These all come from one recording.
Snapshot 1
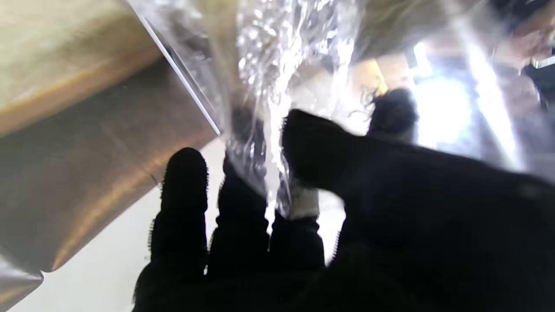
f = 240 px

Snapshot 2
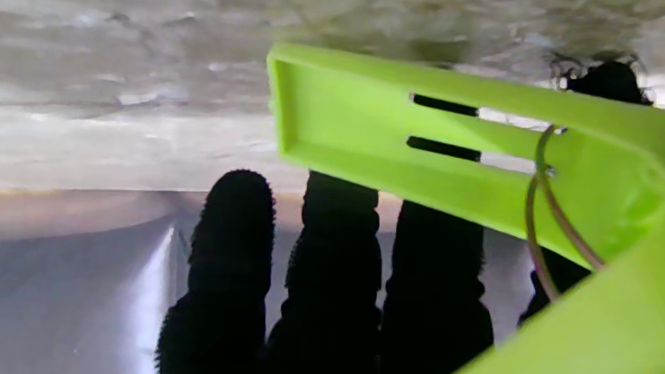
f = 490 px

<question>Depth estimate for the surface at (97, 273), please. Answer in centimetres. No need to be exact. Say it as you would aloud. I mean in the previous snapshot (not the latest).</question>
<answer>Thirty-six centimetres.</answer>
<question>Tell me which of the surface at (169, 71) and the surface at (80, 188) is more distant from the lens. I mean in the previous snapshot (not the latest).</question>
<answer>The surface at (169, 71).</answer>
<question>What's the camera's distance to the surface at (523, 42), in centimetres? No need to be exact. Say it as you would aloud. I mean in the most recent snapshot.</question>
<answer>Ten centimetres.</answer>
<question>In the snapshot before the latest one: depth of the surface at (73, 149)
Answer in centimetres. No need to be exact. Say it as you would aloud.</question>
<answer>Thirty-seven centimetres.</answer>
